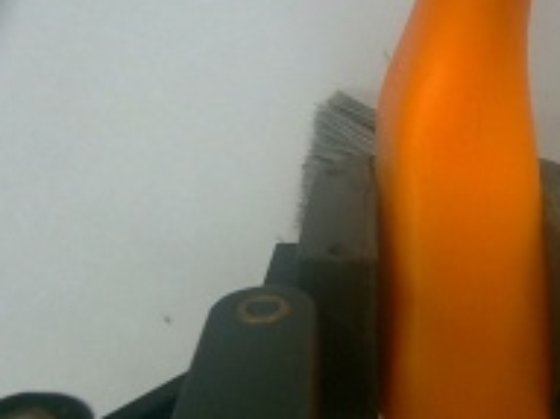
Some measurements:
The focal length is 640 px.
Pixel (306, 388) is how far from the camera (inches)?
2.4 inches

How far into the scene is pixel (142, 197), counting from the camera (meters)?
0.169 meters

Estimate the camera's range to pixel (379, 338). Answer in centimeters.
8.1 centimeters

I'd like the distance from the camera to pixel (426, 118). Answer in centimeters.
7.4 centimeters

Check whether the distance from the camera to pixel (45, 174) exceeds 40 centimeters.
no

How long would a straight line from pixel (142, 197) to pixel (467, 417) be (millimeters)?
114 millimeters

